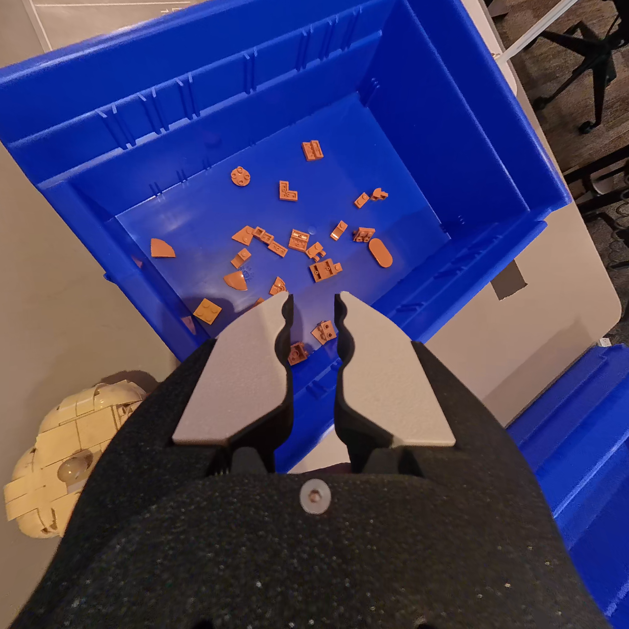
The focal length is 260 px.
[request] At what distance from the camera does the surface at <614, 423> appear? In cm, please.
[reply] Estimated at 24.1 centimeters.
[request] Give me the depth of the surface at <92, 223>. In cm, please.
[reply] It's about 15.9 centimeters away.
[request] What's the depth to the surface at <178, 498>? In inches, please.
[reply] Depth: 1.9 inches.
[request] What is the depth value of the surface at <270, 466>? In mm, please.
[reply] Depth: 131 millimeters.
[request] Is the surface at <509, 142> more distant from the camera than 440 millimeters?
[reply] No.
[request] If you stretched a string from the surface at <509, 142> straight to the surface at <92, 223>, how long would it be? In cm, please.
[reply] My estimate is 30.0 centimeters.
